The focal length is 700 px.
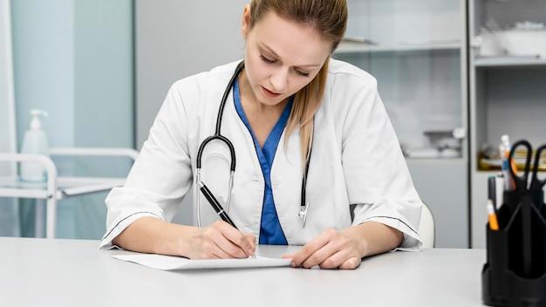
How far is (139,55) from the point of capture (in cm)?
295

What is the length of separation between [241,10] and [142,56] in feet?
1.53

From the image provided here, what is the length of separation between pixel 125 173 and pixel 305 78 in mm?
1755

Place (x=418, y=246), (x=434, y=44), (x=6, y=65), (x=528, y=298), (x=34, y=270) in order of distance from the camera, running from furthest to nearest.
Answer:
(x=434, y=44) → (x=6, y=65) → (x=418, y=246) → (x=34, y=270) → (x=528, y=298)

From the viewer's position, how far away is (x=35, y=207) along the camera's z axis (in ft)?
7.63

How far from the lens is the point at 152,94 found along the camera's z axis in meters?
2.93

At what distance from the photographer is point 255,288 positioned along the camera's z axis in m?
0.94

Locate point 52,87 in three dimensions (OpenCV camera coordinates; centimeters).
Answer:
(-76, -23, 244)

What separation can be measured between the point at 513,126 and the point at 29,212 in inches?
72.7

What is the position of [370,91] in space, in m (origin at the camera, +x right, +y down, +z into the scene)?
(0.20, -0.13, 1.43)

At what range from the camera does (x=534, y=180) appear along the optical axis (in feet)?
2.67

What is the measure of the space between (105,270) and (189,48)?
1.94 metres

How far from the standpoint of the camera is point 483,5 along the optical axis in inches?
109

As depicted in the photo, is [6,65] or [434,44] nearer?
[6,65]

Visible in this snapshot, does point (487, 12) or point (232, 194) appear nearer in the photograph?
point (232, 194)

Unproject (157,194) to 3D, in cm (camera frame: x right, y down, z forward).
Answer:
(-23, 8, 138)

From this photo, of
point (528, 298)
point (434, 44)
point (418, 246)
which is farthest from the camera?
point (434, 44)

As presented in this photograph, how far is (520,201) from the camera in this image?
812 millimetres

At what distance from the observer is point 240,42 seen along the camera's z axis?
2826 mm

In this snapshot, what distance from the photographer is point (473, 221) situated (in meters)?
2.54

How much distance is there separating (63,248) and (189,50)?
5.73 ft

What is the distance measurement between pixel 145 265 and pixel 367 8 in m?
1.97

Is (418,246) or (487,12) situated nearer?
(418,246)
